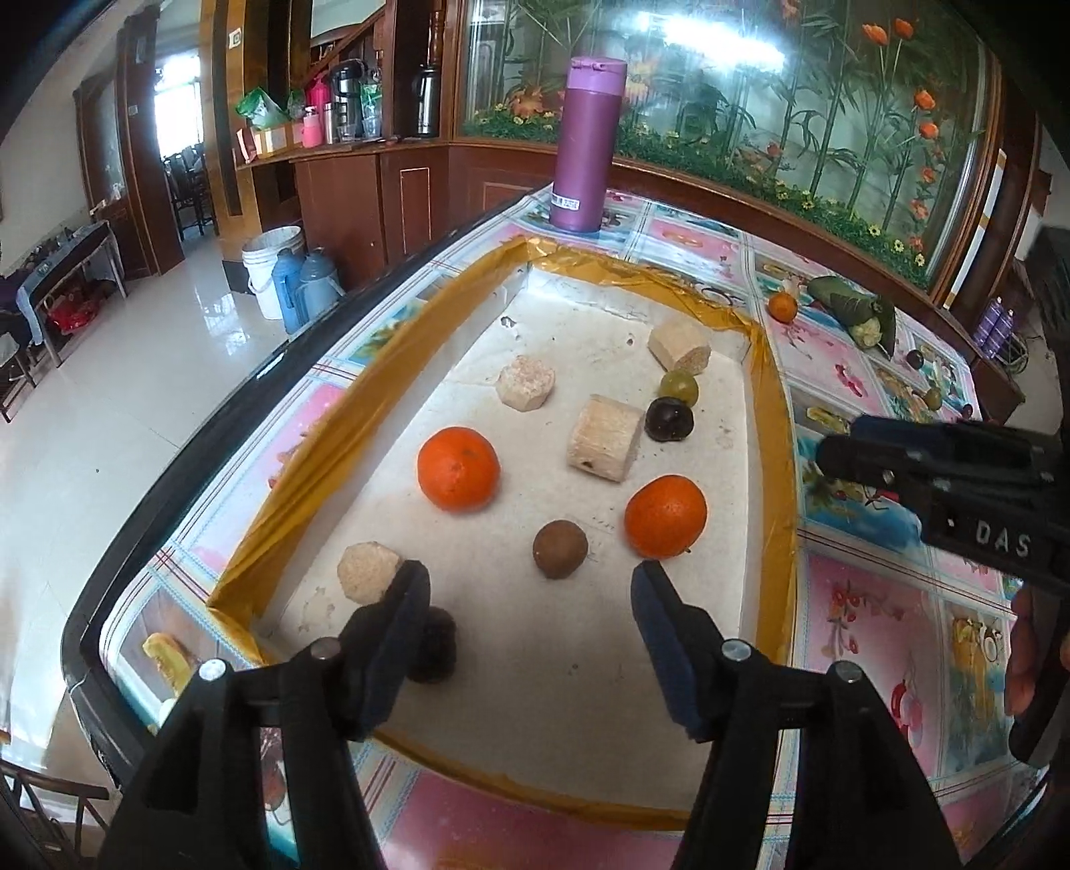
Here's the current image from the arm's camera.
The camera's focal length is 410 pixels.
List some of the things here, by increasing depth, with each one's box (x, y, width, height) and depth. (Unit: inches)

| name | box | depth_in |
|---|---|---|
| beige yam chunk | [337, 541, 66, 65] | 5.3 |
| brown round ball | [532, 519, 56, 61] | 5.9 |
| beige yam chunk | [566, 395, 77, 88] | 6.9 |
| black round fruit | [645, 397, 49, 45] | 8.0 |
| green round fruit | [657, 370, 42, 37] | 8.6 |
| beige yam chunk | [648, 317, 63, 58] | 9.2 |
| dark green vegetable | [807, 275, 88, 83] | 13.8 |
| purple thermos bottle | [550, 57, 77, 175] | 14.6 |
| blue thermos jug | [272, 249, 37, 86] | 49.4 |
| white plastic bucket | [242, 226, 63, 94] | 49.9 |
| blue thermos jug | [300, 248, 44, 72] | 50.7 |

